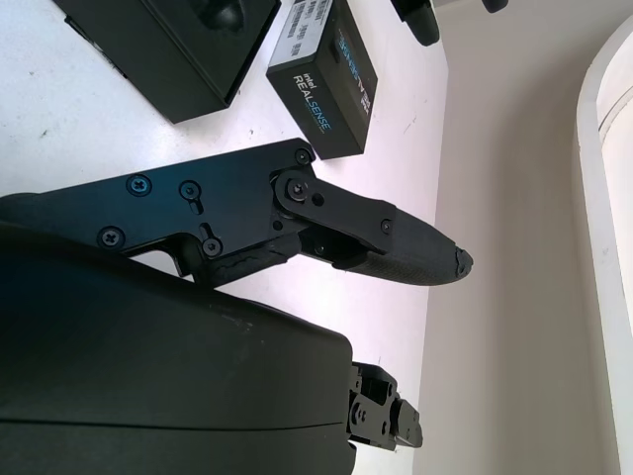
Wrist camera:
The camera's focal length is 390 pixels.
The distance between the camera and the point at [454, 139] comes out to 73.7 cm.
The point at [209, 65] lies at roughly 17.1 cm from the camera.
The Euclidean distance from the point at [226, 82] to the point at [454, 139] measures 64.0 cm.
